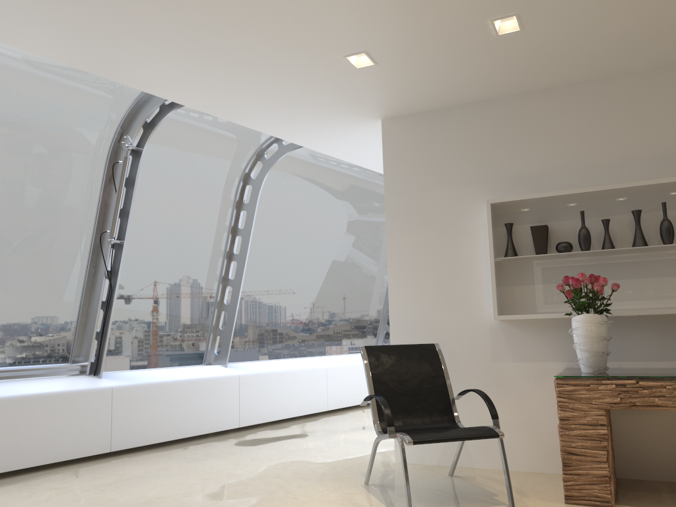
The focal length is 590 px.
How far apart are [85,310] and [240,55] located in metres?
3.02

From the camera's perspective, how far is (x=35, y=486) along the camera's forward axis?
14.1ft

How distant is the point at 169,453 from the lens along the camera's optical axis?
212 inches

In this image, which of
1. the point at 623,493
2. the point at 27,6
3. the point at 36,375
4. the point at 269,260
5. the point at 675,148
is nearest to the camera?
the point at 27,6

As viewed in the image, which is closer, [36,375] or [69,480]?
[69,480]

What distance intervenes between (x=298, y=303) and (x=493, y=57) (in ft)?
15.2

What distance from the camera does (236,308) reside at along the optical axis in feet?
21.8

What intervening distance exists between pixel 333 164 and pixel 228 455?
3796 mm

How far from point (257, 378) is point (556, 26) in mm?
4797

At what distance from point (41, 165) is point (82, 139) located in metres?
0.42

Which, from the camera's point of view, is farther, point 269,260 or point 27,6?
point 269,260

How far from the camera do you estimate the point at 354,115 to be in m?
5.04

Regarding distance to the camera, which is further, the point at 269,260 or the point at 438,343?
the point at 269,260

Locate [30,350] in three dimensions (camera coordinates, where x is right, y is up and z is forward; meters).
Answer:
(-2.75, -0.87, 5.24)

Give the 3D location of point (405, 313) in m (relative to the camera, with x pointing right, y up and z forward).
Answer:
(0.56, -0.50, 4.86)

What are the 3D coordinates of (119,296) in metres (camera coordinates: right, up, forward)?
(-2.18, -0.42, 5.82)

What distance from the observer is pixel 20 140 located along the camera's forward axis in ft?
16.0

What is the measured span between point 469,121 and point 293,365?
13.0 feet

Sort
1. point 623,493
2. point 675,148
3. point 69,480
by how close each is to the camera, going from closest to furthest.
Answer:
1. point 623,493
2. point 675,148
3. point 69,480

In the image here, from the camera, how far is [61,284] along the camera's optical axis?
5353 millimetres

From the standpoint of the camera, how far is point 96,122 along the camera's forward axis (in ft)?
17.2

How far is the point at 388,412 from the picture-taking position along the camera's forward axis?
3.58 m

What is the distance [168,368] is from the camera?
6359 millimetres
